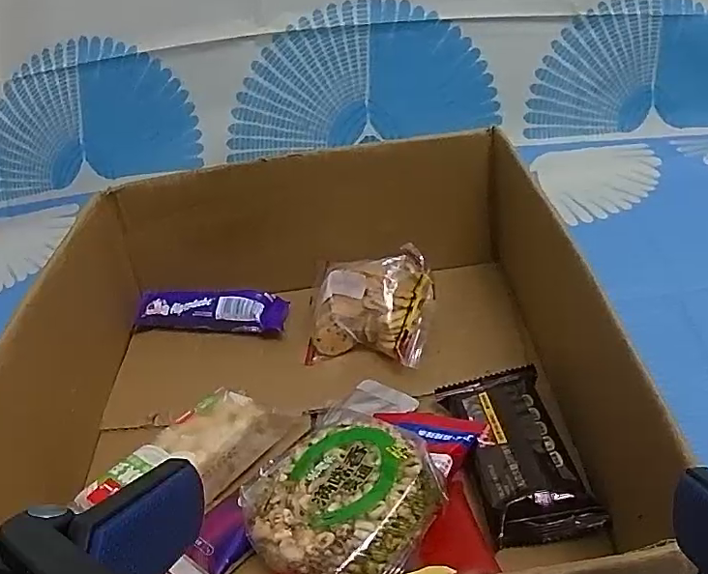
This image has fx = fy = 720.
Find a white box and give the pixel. Not visible.
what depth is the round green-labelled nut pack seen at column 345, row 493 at 11.5 inches.
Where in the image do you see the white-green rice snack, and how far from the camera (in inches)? column 186, row 440, 14.4 inches
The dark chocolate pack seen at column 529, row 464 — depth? 12.6 inches.
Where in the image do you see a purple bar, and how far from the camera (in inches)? column 215, row 311, 19.1 inches
